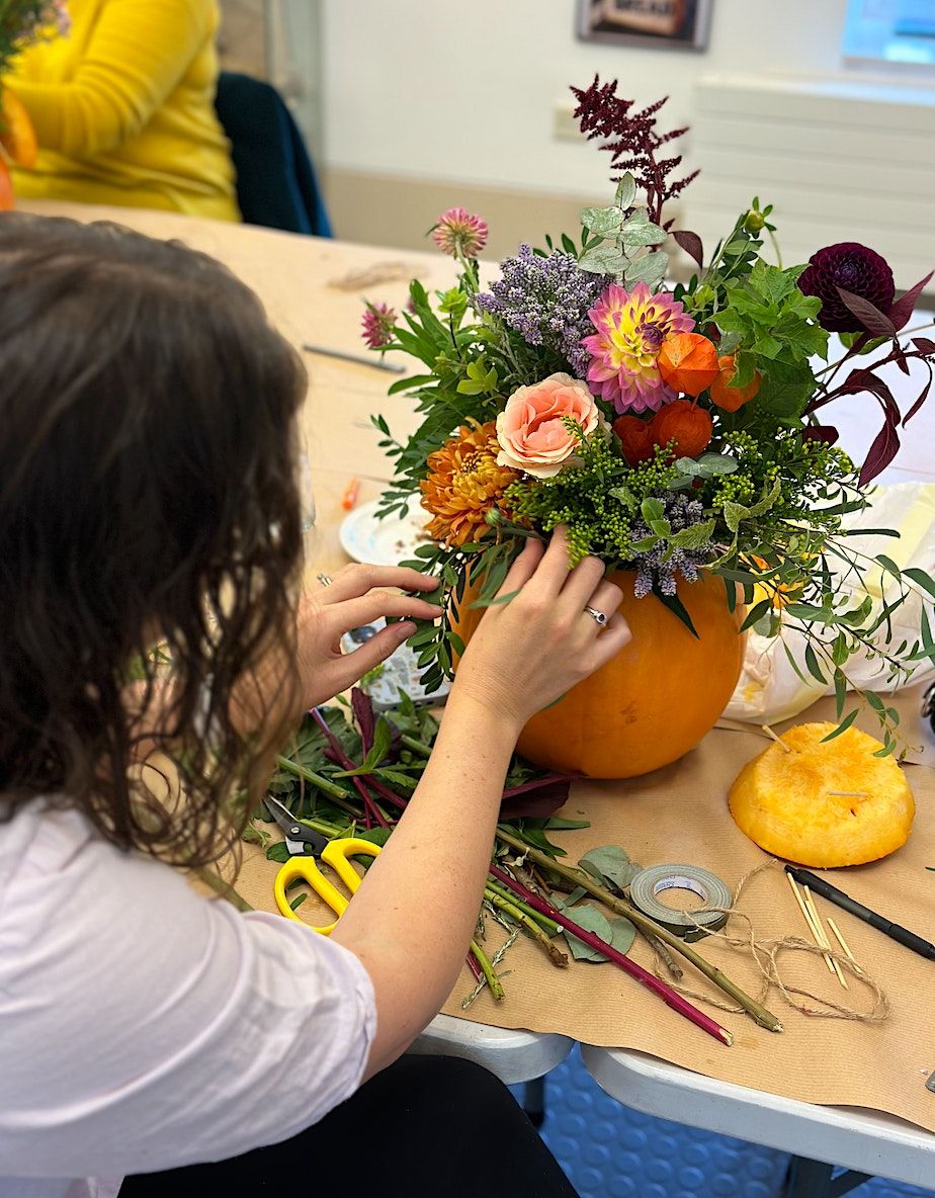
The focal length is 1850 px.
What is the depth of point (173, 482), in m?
0.999
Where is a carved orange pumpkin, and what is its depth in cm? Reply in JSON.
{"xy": [642, 688], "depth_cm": 133.0}
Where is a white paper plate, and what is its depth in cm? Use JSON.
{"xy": [383, 533], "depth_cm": 171.7}
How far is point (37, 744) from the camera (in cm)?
104.1
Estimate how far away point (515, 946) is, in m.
1.247
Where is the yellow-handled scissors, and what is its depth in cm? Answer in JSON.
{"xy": [309, 865], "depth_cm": 128.5}
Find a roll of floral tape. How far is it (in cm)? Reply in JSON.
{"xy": [682, 882], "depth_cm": 128.8}
